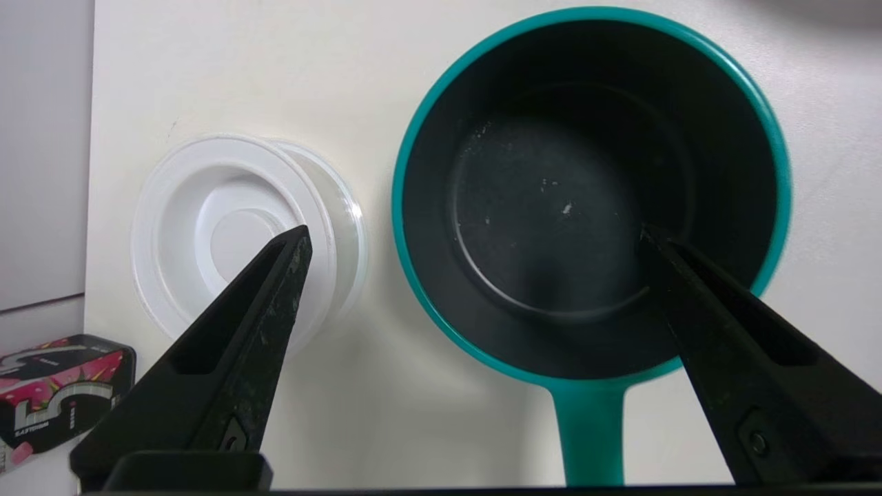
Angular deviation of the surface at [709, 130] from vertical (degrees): 4
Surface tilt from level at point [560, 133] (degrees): 1
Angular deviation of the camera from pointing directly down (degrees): 16
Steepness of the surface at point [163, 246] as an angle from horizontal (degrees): 34
